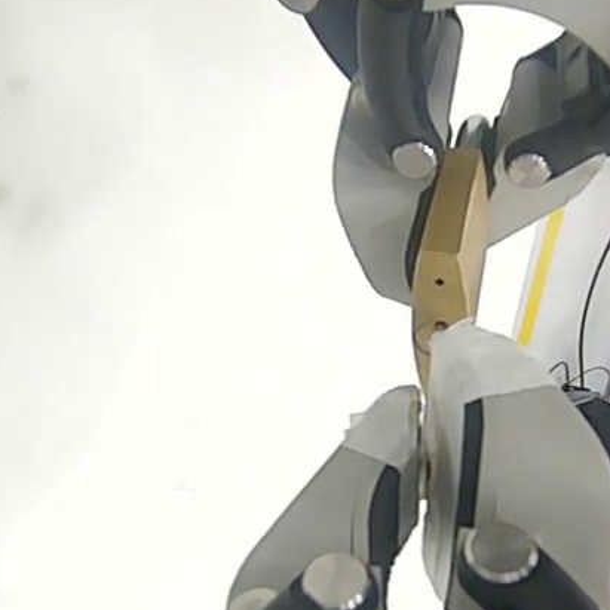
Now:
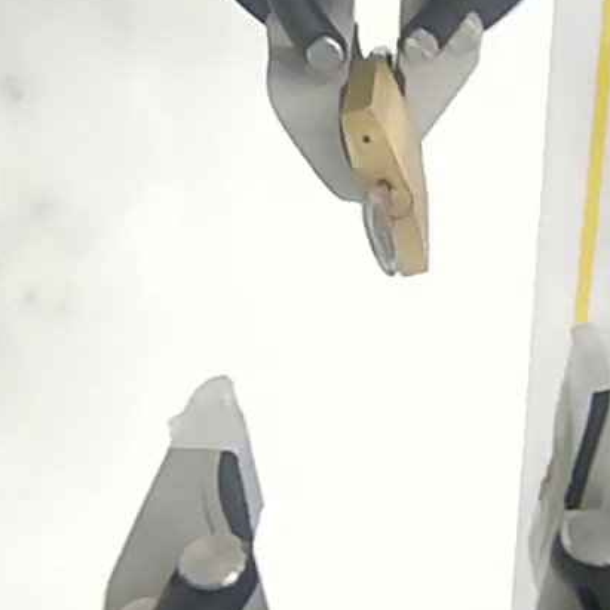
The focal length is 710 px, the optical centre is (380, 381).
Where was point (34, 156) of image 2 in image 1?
[17, 25]
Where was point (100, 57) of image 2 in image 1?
out of view
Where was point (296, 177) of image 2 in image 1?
[316, 78]
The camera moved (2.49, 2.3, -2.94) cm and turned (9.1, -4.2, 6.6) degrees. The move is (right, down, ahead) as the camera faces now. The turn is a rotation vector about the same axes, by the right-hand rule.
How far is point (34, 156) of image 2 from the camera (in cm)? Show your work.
Same point in image 1: (17, 25)
Lens distortion: too large to triangulate
Estimated depth ≈ 25.7 cm
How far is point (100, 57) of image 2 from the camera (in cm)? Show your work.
Same point in image 1: out of view, so can't triangulate
Estimated depth ≈ 26.6 cm
